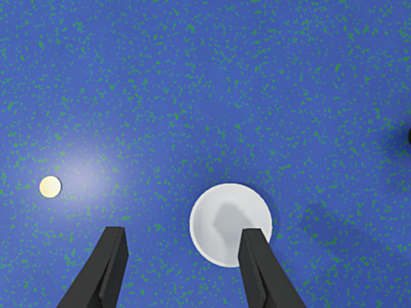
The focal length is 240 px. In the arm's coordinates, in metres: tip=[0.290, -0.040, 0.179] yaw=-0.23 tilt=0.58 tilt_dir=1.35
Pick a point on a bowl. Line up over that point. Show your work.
Bowl: at (226, 221)
Spot straight below the gripper: (184, 210)
Error right in the picture: about 0.043 m
Error up in the picture: about -0.009 m
Picture right, in the arm's axes = (cos(yaw), sin(yaw)) = (cos(-0.23), sin(-0.23)) = (0.974, -0.228)
Picture up, in the arm's axes = (-sin(yaw), cos(yaw)) = (0.228, 0.974)
Move = error right * picture right + error up * picture up = 0.043 * (0.974, -0.228) + (-0.009) * (0.228, 0.974) = (0.040, -0.019) m
Goal = tip + move = (0.290, -0.040) + (0.040, -0.019) = (0.330, -0.059) m
Distance to move = sqrt(0.040^2 + (-0.019)^2) = 0.044 m
Lined up before moving (within 0.02 m)? 0.044 >= 0.02, so no
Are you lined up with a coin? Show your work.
Coin: at (51, 186)
Spot straight below the gripper: (184, 210)
Error right in the picture: about -0.142 m
Error up in the picture: about 0.022 m
Picture right, in the arm's axes = (cos(yaw), sin(yaw)) = (cos(-0.23), sin(-0.23)) = (0.974, -0.228)
Picture up, in the arm's axes = (-sin(yaw), cos(yaw)) = (0.228, 0.974)
Move = error right * picture right + error up * picture up = -0.142 * (0.974, -0.228) + 0.022 * (0.228, 0.974) = (-0.133, 0.054) m
Goal = tip + move = (0.290, -0.040) + (-0.133, 0.054) = (0.157, 0.014) m
Distance to move = sqrt((-0.133)^2 + 0.054^2) = 0.144 m
Lined up (within 0.02 m)? 0.144 >= 0.02, so no
